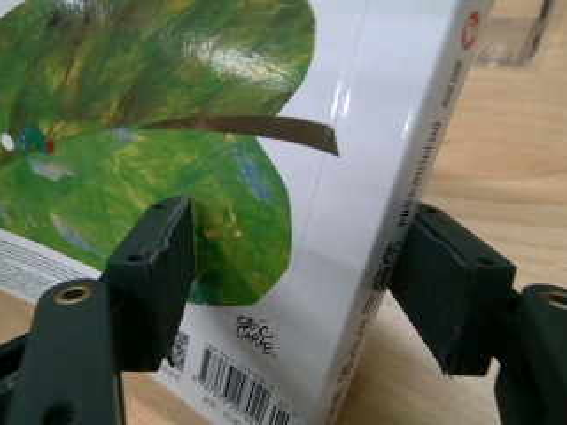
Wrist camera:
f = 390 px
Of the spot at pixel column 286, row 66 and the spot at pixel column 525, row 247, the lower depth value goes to the spot at pixel column 286, row 66.
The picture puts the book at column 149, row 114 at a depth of 93 mm.
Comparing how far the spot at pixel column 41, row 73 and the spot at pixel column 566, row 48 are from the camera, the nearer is the spot at pixel column 41, row 73.
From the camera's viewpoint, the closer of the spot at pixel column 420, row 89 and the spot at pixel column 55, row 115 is the spot at pixel column 420, row 89.
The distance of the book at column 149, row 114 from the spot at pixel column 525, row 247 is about 135 mm.
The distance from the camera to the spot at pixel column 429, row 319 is 82 mm.
